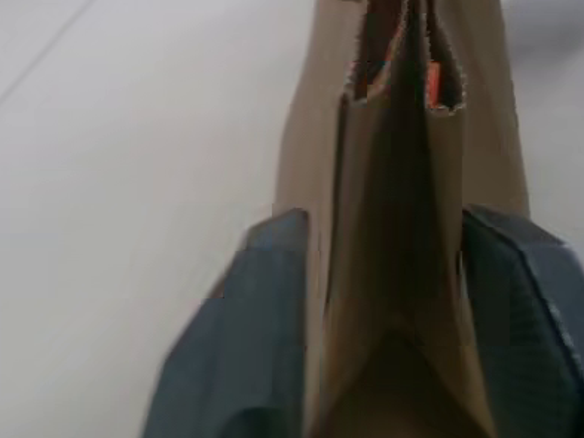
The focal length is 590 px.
[request] the depth at the orange plush toy at pixel 433,86 (millimeters)?
[reply] Estimated at 92 mm.
[request] Check whether the distance from the camera to the spot at pixel 45,69 is below 600 mm.
[reply] yep
[request] Compute the norm of the vector from the spot at pixel 556,293 to the orange plush toy at pixel 433,86. [millimeters]
[reply] Around 40 mm.
[request] How much distance separates the camera from the spot at pixel 504,232 (millimeters)?
[reply] About 79 mm.
[request] the camera and the spot at pixel 556,293 less than 30 mm apart?
[reply] nope
[request] Could you check which is nearer to the camera, the spot at pixel 290,314 or the spot at pixel 344,224?
[reply] Looks like the spot at pixel 290,314.
[request] Estimate, in the real 3D scene, the distance from the spot at pixel 344,224 to the spot at pixel 45,69. [millimeters]
[reply] Around 359 mm.
